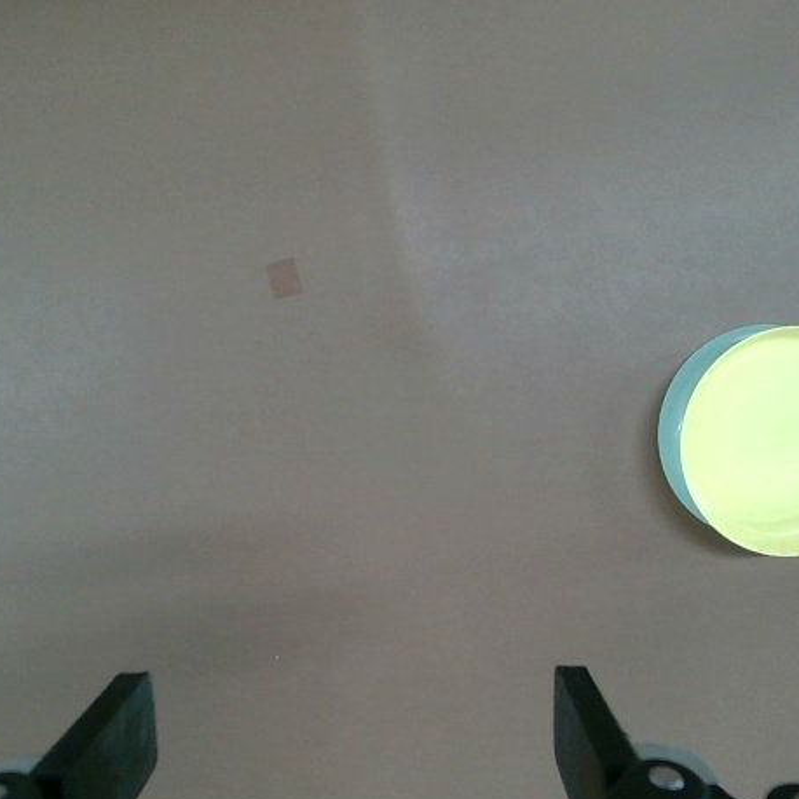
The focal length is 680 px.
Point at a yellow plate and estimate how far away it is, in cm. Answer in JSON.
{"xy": [796, 419], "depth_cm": 55.5}
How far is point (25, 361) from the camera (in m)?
0.552
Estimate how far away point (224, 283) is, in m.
0.551
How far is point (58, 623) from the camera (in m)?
0.567
